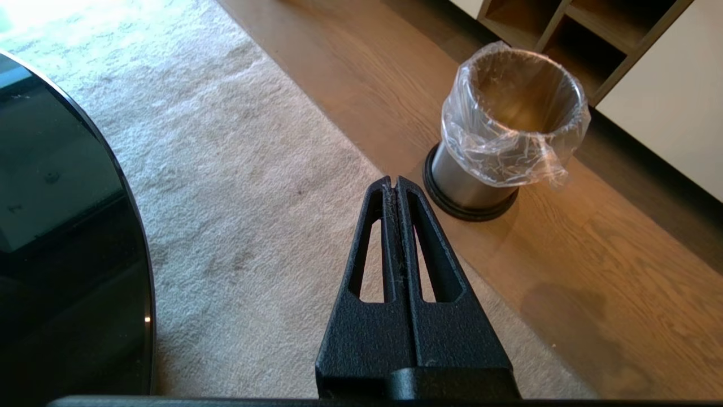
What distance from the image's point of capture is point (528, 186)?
901 millimetres

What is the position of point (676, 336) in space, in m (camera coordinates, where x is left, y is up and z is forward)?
(-0.648, -0.255, 0.762)

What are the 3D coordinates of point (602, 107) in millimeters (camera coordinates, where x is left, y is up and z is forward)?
(-560, 246, 856)

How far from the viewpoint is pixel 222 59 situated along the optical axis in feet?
3.379

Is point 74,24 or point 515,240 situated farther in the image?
point 74,24

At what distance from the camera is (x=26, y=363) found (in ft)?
0.936

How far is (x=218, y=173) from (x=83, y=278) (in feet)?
1.901

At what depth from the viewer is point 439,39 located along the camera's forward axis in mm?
1118

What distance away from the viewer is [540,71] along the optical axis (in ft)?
2.203

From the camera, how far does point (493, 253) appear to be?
0.819 meters

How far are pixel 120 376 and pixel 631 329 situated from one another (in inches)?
35.11

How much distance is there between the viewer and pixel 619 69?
2.536ft

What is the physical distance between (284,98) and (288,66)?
12.1 centimetres

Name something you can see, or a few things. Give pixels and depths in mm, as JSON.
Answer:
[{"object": "fuzzy grey rug", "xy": [238, 169], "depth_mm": 875}]

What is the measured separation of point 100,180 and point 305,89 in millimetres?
719

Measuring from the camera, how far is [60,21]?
3.506 feet

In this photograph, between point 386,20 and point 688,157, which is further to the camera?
point 386,20

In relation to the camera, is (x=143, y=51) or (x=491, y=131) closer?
(x=491, y=131)
